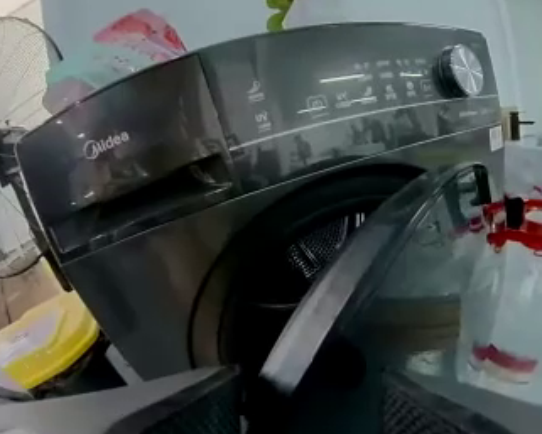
farther from lens, the point at x=532, y=208 or the point at x=223, y=65:
point at x=532, y=208
the point at x=107, y=142 depth (cm):
21
the point at x=412, y=134 z distance from camera (cm):
24
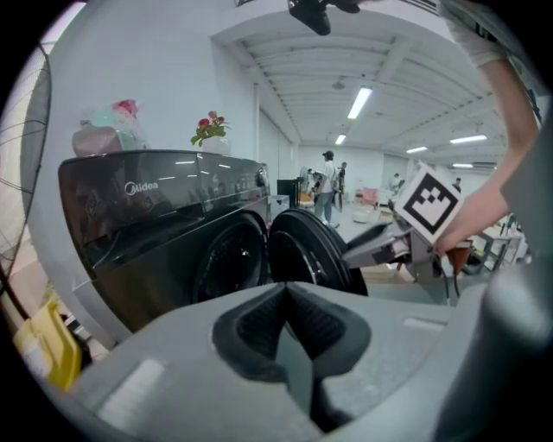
farther from lens, the point at x=196, y=209 or the point at x=245, y=99:
point at x=245, y=99
the point at x=205, y=205 depth (cm):
23
the point at x=243, y=104 z distance from camera (cm):
134
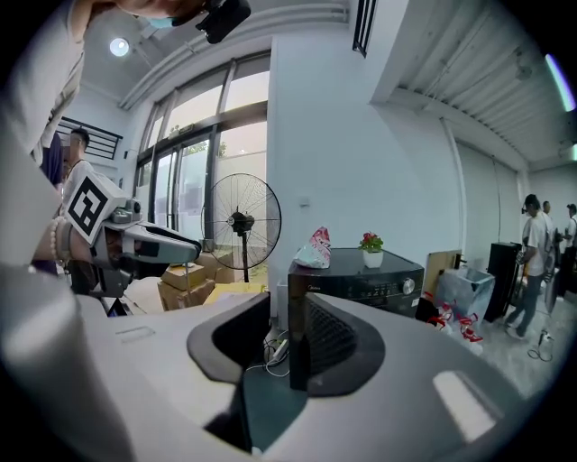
the point at x=279, y=223 depth (cm):
95
the point at x=345, y=199 z distance from camera (cm):
114
